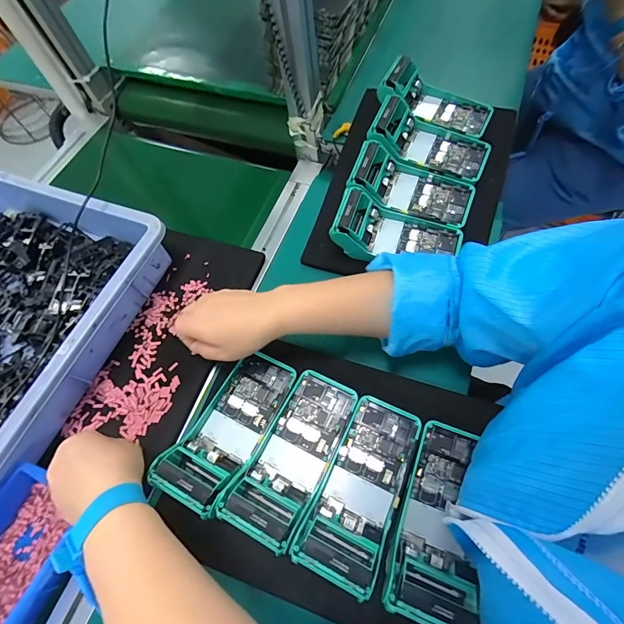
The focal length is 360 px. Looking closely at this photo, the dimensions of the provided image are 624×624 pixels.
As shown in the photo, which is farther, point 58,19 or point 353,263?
point 58,19

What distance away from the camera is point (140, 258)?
0.457 meters

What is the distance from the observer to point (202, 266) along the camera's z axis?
1.741 feet

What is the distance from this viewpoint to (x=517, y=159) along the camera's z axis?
0.749 m

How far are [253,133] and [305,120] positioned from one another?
0.179 m

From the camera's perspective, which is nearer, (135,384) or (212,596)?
(212,596)

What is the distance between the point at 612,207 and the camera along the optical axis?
0.714m

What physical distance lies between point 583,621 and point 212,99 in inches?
31.93

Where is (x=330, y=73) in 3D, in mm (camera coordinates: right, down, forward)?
(31, -387, 578)

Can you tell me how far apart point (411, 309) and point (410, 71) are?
1.300ft

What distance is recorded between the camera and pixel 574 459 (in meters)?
0.211

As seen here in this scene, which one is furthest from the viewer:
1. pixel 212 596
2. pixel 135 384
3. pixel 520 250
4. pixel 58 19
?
pixel 58 19

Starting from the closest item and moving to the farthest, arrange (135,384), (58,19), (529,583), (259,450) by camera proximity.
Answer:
(529,583) → (259,450) → (135,384) → (58,19)

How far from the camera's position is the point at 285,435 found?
401 mm

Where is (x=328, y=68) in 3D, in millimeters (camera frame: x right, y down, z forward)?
(28, -387, 567)

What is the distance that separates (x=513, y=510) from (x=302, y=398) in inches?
9.25

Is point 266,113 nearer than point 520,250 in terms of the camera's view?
No

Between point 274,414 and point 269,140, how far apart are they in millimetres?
516

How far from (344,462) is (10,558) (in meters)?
0.362

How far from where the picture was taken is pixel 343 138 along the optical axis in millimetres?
578

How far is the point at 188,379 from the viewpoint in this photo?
0.454 m

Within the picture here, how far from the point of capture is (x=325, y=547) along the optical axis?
308 millimetres

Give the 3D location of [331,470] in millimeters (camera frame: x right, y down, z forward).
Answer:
(21, 167, 376)
